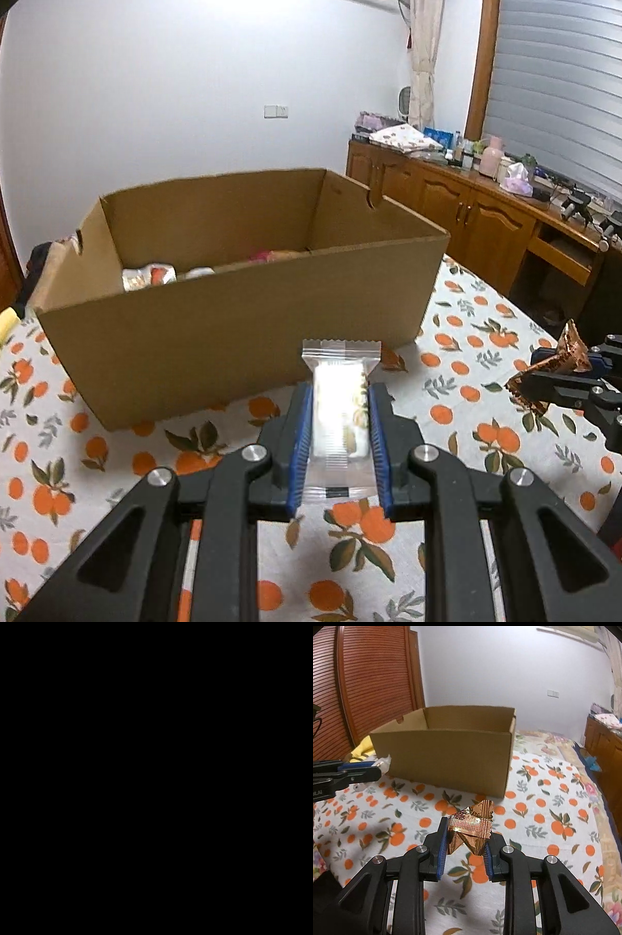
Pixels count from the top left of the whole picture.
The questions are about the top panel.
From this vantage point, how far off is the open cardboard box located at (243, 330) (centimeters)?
Approximately 20.5 centimeters.
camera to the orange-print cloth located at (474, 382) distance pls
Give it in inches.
Around 10.8 inches.
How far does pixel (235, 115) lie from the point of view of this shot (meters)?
Maybe 1.717 meters.
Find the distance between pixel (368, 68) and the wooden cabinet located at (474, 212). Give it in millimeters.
Looks like 1453 millimeters.
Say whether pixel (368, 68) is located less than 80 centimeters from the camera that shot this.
No.
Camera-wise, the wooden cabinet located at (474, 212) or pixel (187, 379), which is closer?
Pixel (187, 379) is nearer the lens.
